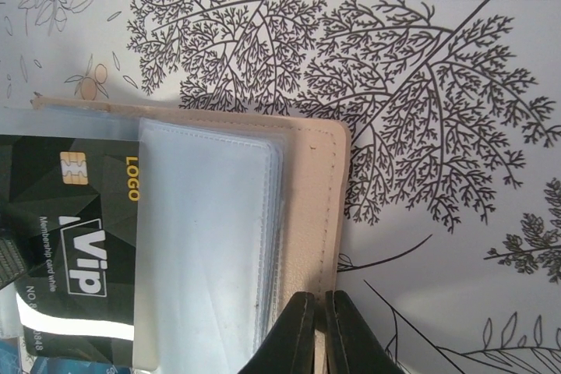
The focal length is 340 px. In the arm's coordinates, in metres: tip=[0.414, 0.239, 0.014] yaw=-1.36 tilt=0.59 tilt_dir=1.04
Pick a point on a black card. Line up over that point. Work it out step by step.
Black card: pixel (67, 183)
Where the gripper would land: (324, 308)
Gap right in the picture ≈ -0.085 m
Gap up in the picture ≈ 0.037 m
Picture right, in the arm's axes = (cos(yaw), sin(yaw)) = (cos(-1.36), sin(-1.36)) = (0.209, -0.978)
Picture up, in the arm's axes = (-sin(yaw), cos(yaw)) = (0.978, 0.209)
Move = gap right × picture right + gap up × picture up = -0.085 × (0.209, -0.978) + 0.037 × (0.978, 0.209) = (0.018, 0.091) m
New position = tip + move = (0.414, 0.239) + (0.018, 0.091) = (0.432, 0.330) m
Length of the move = √(0.018² + 0.091²) = 0.093 m
Lined up already (within 0.02 m)? 0.093 ≥ 0.02, so no
